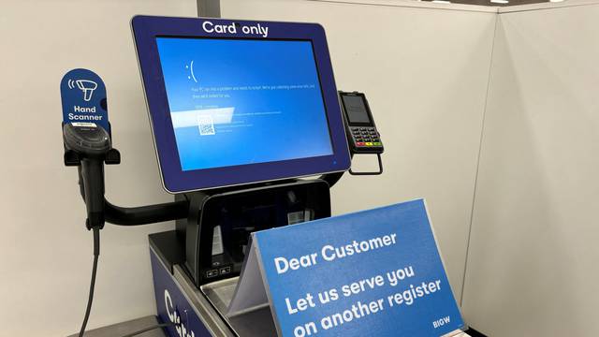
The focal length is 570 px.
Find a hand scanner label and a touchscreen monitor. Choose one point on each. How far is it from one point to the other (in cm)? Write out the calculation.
Hand scanner label: pixel (84, 98), depth ≈ 99.6 cm
Touchscreen monitor: pixel (239, 100), depth ≈ 106.6 cm
Gap across the image ≈ 26.1 cm
Depth gap = 106.6 - 99.6 = 7.0 cm
Distance = sqrt(gap across the image^2 + depth gap^2) = sqrt(26.1^2 + 7.0^2) = 27.0 cm
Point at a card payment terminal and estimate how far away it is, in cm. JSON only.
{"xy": [359, 124], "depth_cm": 120.6}
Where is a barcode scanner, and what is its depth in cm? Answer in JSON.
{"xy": [90, 165], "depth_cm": 97.1}
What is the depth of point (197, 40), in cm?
105.0
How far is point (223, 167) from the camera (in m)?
1.031
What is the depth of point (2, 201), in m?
1.235
